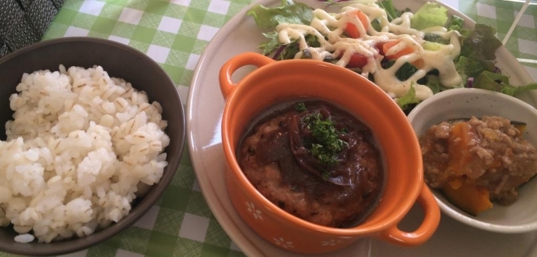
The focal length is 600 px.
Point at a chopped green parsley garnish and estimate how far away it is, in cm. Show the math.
Pixel: (323, 139)
Edge pixels: (312, 114), (334, 163)
Span in pixels = sqrt((334 - 312)^2 + (163 - 114)^2) = 54 px
Actual span ≈ 2.9 cm
Depth = focal length * actual span / span in pixels = 600 * 2.9 / 54 = 32.2 cm
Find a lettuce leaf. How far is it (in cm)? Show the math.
Pixel: (480, 43)
Edge pixels: (466, 56), (495, 30)
Span in pixels = sqrt((495 - 466)^2 + (56 - 30)^2) = 39 px
Actual span ≈ 2.7 cm
Depth = focal length * actual span / span in pixels = 600 * 2.7 / 39 = 41.5 cm
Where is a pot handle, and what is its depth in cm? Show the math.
Pixel: (422, 229)
Edge pixels: (398, 244), (435, 200)
Span in pixels = sqrt((435 - 398)^2 + (244 - 200)^2) = 57 px
Actual span ≈ 2.9 cm
Depth = focal length * actual span / span in pixels = 600 * 2.9 / 57 = 30.5 cm
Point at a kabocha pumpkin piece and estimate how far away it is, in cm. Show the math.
Pixel: (467, 197)
Edge pixels: (442, 187), (492, 205)
Span in pixels = sqrt((492 - 442)^2 + (205 - 187)^2) = 53 px
Actual span ≈ 3.0 cm
Depth = focal length * actual span / span in pixels = 600 * 3.0 / 53 = 34.0 cm
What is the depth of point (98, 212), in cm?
31.8
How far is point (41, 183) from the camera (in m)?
0.31
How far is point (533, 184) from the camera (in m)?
0.36
